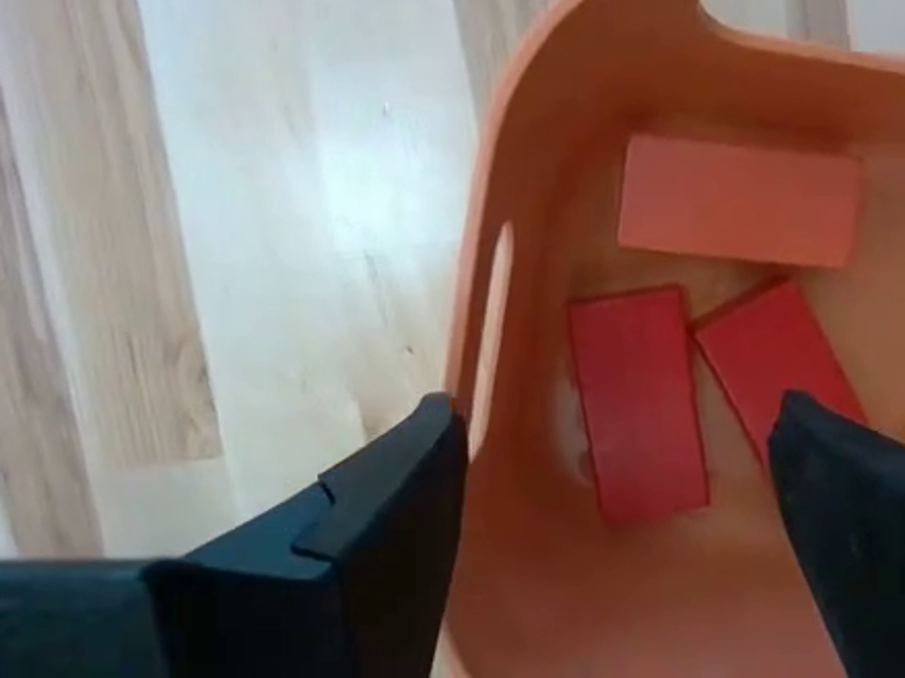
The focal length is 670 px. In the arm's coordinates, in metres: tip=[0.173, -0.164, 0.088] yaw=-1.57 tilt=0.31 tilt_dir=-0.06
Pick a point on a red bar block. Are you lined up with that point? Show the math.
Red bar block: pixel (627, 328)
Where the gripper would land: (587, 370)
Error right in the image ≈ 0.011 m
Error up in the image ≈ 0.011 m
Image right, in the arm's axes = (cos(yaw), sin(yaw)) = (cos(-1.57), sin(-1.57)) = (0.001, -1.000)
Image up, in the arm's axes = (-sin(yaw), cos(yaw)) = (1.000, 0.001)
Move = error right × image right + error up × image up = 0.011 × (0.001, -1.000) + 0.011 × (1.000, 0.001) = (0.011, -0.011) m
Target = tip + move = (0.173, -0.164) + (0.011, -0.011) = (0.184, -0.175) m
Distance to move = √(0.011² + (-0.011)²) = 0.016 m
Lined up (within 0.02 m)? 0.016 < 0.02, so yes
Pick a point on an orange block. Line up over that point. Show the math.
Orange block: pixel (739, 202)
Where the gripper would land: (587, 370)
Error right in the image ≈ 0.040 m
Error up in the image ≈ 0.045 m
Image right, in the arm's axes = (cos(yaw), sin(yaw)) = (cos(-1.57), sin(-1.57)) = (0.001, -1.000)
Image up, in the arm's axes = (-sin(yaw), cos(yaw)) = (1.000, 0.001)
Move = error right × image right + error up × image up = 0.040 × (0.001, -1.000) + 0.045 × (1.000, 0.001) = (0.045, -0.040) m
Target = tip + move = (0.173, -0.164) + (0.045, -0.040) = (0.218, -0.204) m
Distance to move = √(0.045² + (-0.040)²) = 0.060 m
Lined up already (within 0.02 m)? 0.060 ≥ 0.02, so no
